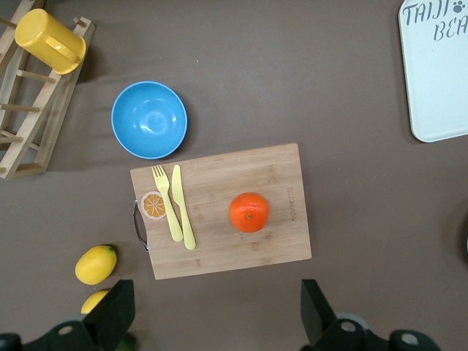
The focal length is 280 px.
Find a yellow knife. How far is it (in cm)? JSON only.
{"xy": [178, 193], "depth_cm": 55.4}
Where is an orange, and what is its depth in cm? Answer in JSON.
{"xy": [249, 210], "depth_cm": 50.3}
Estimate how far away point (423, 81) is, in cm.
52.4
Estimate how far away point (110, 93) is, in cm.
54.0
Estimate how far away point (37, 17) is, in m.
0.418
